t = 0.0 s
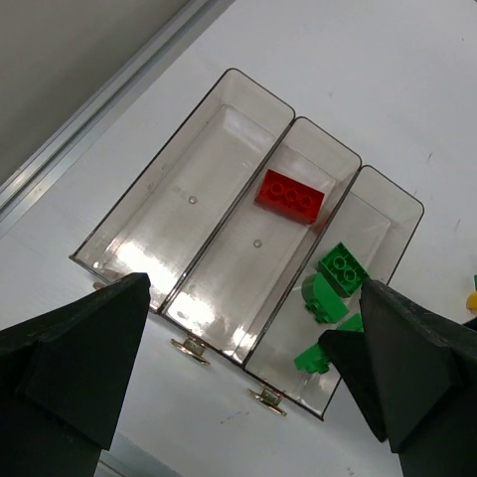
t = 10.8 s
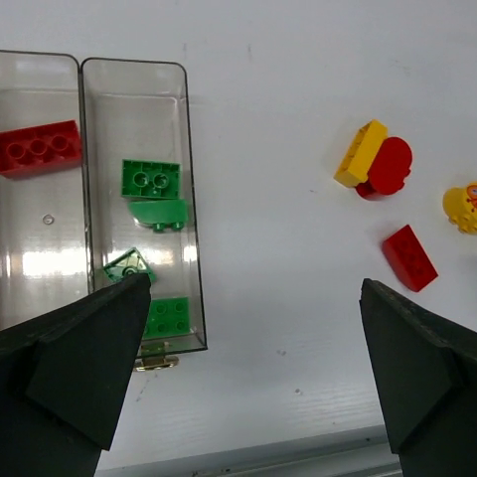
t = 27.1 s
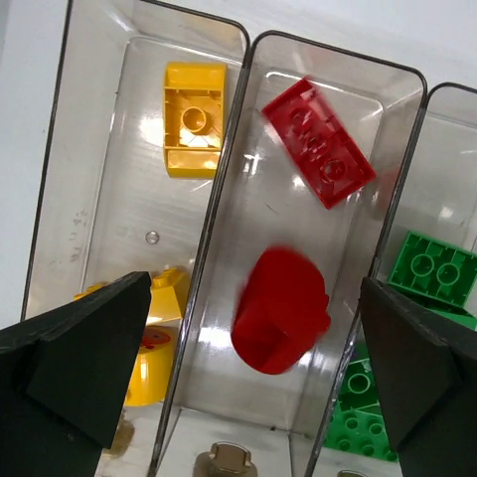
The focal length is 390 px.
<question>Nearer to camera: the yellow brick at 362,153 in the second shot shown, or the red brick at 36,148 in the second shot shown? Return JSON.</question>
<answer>{"result": "red brick"}</answer>
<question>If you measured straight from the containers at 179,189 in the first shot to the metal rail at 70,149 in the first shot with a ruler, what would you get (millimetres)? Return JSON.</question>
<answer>{"result_mm": 112}</answer>
